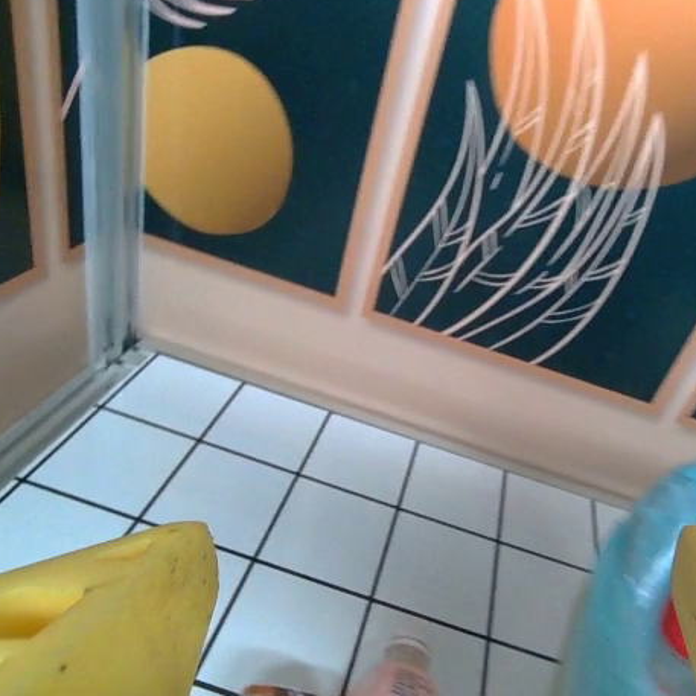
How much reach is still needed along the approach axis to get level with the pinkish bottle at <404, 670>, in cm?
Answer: 17.7cm.
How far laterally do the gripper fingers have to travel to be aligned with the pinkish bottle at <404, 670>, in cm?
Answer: 2.2cm left.
